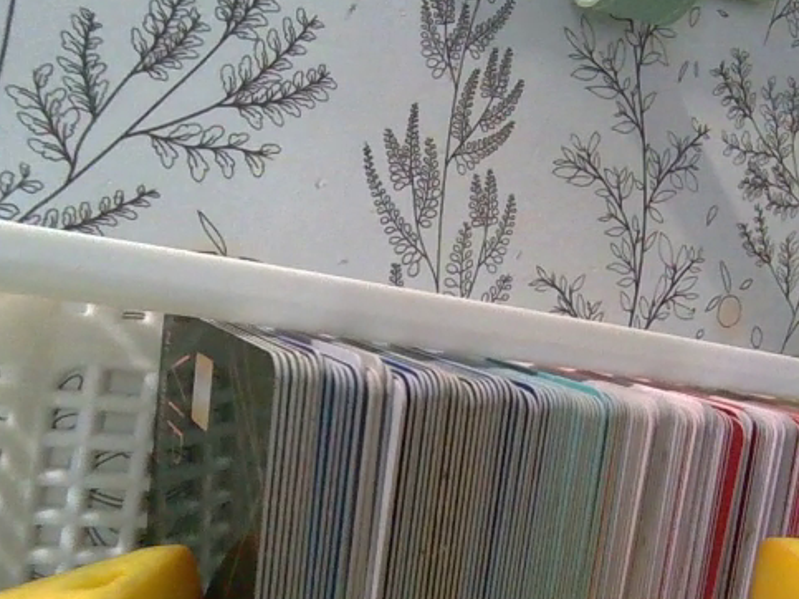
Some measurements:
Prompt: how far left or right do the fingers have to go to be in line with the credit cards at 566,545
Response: right: 1.3 cm

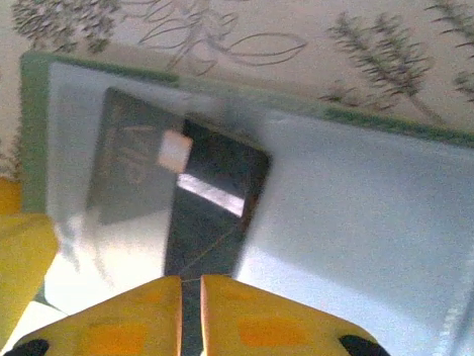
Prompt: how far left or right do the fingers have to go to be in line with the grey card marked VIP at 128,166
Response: left: 1.9 cm

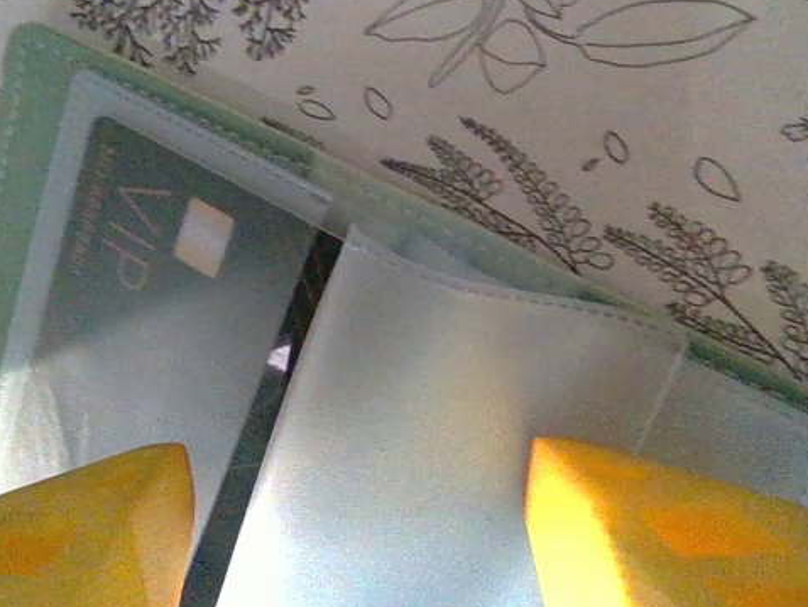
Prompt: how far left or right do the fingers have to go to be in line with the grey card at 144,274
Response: left: 3.9 cm

